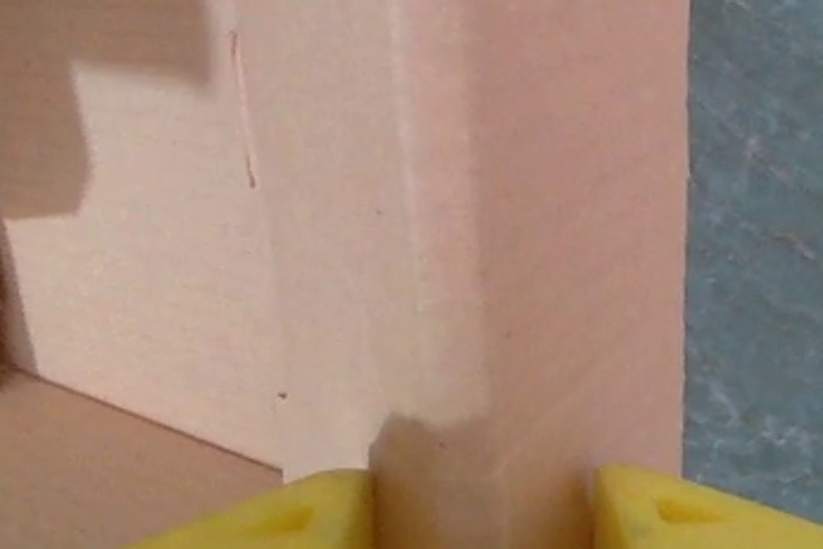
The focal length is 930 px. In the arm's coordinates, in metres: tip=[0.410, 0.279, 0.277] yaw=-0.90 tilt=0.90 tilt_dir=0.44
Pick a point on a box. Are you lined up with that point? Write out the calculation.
Box: at (422, 141)
Going straight down, the gripper lands at: (481, 505)
Offset right in the image ≈ -0.014 m
Offset up in the image ≈ 0.025 m
Image right, in the arm's axes = (cos(yaw), sin(yaw)) = (cos(-0.90), sin(-0.90)) = (0.622, -0.783)
Image up, in the arm's axes = (-sin(yaw), cos(yaw)) = (0.783, 0.622)
Move = offset right · image right + offset up · image up = -0.014 · (0.622, -0.783) + 0.025 · (0.783, 0.622) = (0.011, 0.027) m
Goal = tip + move = (0.410, 0.279) + (0.011, 0.027) = (0.421, 0.306) m
Length of the move = √(0.011² + 0.027²) = 0.029 m
Lined up (within 0.02 m)? 0.029 ≥ 0.02, so no
